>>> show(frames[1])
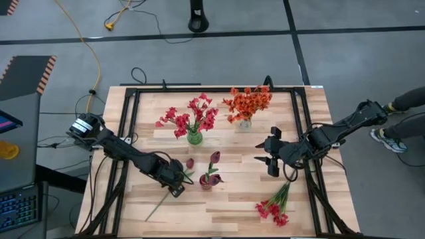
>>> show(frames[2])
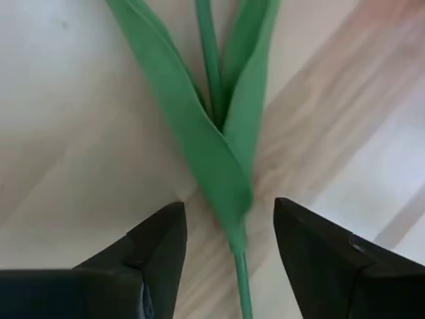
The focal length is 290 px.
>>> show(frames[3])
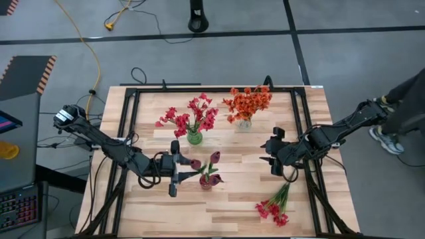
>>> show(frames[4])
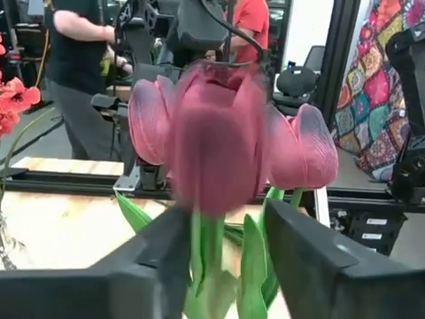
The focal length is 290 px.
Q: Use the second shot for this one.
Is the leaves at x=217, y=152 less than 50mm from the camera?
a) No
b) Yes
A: a
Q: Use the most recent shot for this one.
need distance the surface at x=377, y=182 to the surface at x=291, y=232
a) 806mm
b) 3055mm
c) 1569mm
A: b
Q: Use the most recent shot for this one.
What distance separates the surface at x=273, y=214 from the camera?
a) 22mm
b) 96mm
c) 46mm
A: b
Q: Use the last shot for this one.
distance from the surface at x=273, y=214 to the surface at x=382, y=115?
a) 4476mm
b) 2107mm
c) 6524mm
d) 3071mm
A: d
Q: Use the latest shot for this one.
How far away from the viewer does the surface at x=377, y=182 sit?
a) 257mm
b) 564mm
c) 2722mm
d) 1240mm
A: c
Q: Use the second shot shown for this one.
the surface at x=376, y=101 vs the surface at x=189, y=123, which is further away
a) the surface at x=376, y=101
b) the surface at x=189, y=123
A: a
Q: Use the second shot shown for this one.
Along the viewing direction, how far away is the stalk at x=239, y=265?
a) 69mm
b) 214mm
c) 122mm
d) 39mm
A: c
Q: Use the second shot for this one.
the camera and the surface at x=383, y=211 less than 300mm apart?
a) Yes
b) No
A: a
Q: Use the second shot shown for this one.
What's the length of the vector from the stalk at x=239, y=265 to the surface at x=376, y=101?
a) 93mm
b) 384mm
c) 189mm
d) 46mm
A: a
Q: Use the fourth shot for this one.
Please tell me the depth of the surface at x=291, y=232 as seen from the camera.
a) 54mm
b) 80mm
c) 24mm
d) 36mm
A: b
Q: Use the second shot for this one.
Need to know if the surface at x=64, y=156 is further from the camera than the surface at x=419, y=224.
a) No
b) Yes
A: a
